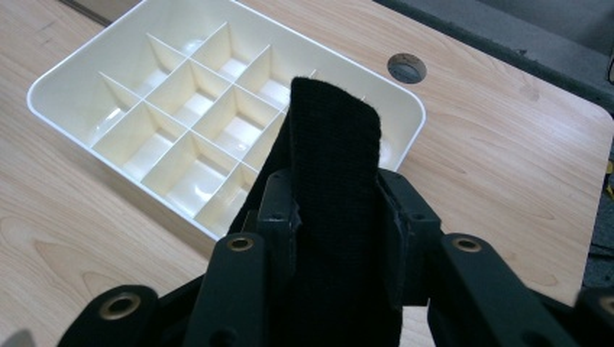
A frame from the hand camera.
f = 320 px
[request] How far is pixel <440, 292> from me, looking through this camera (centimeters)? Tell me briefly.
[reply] Its depth is about 6.5cm.
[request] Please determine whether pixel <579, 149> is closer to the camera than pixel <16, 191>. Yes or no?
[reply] No.
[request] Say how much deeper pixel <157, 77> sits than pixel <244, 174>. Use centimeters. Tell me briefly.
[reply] It's 7.0cm farther away.
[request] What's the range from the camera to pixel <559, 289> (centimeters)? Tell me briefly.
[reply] Somewhere near 29.2cm.
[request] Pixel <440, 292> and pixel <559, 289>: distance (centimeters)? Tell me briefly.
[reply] That's roughly 32.0cm.
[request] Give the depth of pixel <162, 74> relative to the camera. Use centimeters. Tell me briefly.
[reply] It's roughly 36.5cm from the lens.
